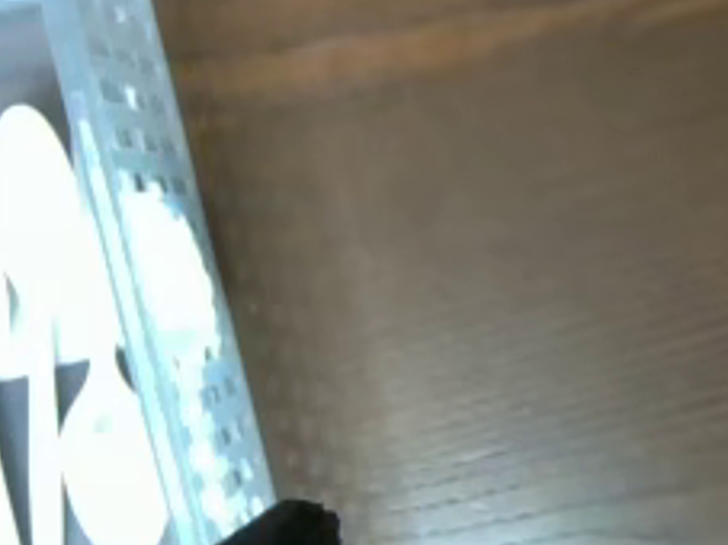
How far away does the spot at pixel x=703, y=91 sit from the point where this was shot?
~34.4 centimetres
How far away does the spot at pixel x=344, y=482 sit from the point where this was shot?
~38.0 centimetres
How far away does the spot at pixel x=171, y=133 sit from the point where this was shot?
~36.9 centimetres
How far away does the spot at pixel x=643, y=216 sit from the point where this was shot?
~35.1 centimetres
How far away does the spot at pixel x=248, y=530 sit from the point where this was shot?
~9.2 centimetres
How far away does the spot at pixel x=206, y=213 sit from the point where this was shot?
~38.4 centimetres
